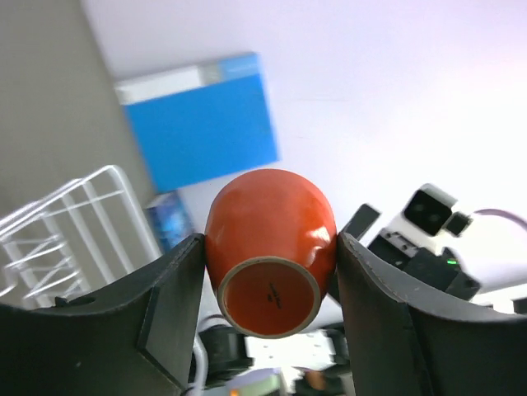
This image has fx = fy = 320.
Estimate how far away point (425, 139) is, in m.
0.747
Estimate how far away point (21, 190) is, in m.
0.361
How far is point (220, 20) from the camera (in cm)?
67.5
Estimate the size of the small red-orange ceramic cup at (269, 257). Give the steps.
Real size ≈ 7.1 cm
Edges: (268, 337), (272, 169)
Size in pixels = sqrt((272 - 268)^2 + (337 - 169)^2) = 168 px
